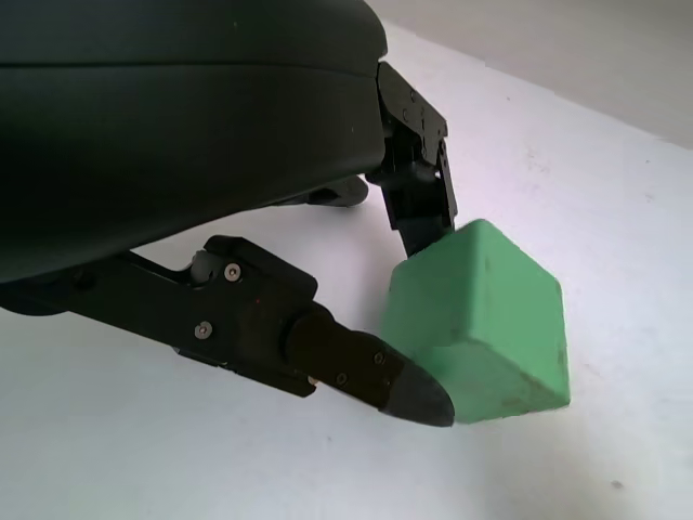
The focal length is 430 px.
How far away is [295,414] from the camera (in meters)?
0.139

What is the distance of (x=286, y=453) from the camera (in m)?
0.131

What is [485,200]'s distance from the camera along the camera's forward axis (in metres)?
0.254

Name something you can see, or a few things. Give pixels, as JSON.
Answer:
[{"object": "green block", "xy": [487, 319]}]

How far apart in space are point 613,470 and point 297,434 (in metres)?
0.118

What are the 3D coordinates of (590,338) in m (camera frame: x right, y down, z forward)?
(0.116, 0.039, 0.200)

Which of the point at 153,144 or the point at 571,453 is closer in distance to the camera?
the point at 153,144

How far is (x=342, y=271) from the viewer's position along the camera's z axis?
0.617 feet

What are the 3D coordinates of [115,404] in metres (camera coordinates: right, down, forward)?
(-0.069, 0.044, 0.126)

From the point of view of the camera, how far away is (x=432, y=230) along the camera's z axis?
0.145 metres

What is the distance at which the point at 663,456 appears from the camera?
0.548 feet

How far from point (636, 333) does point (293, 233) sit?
0.583ft

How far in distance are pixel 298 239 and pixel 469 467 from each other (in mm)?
113

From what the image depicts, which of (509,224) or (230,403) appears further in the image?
(509,224)

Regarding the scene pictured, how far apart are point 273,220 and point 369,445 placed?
0.349 ft

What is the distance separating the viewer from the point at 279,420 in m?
0.136

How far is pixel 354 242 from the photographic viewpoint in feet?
0.662

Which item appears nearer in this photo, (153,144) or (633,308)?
(153,144)
